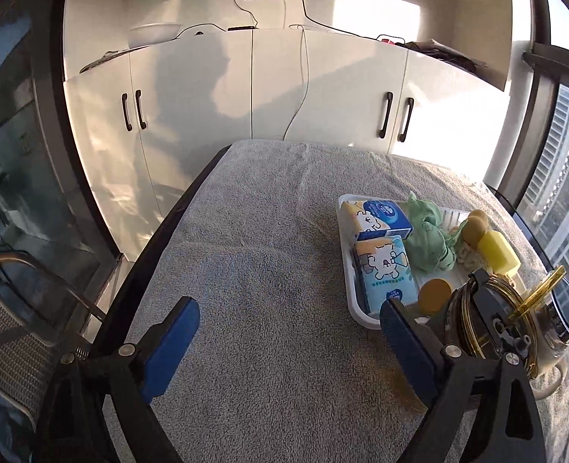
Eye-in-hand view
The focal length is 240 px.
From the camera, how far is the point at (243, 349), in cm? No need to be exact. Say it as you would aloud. nineteen centimetres
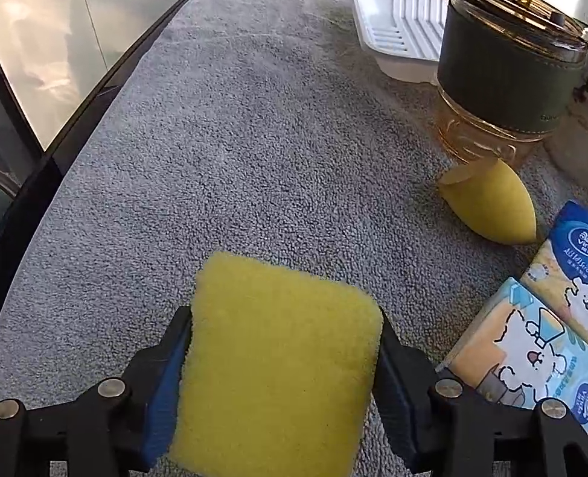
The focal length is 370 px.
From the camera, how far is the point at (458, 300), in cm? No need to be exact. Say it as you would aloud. seventeen centimetres
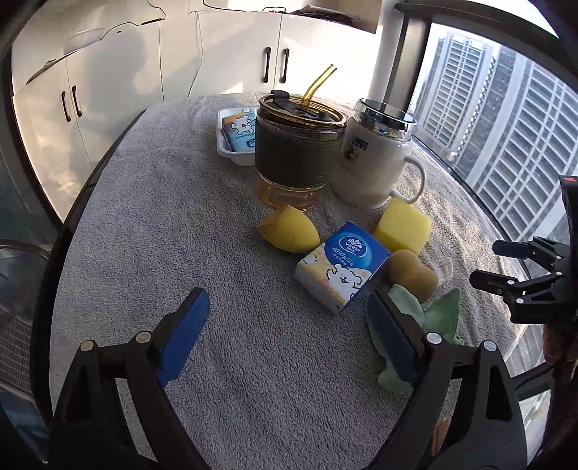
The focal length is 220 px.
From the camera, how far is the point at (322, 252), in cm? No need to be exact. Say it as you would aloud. eighteen centimetres
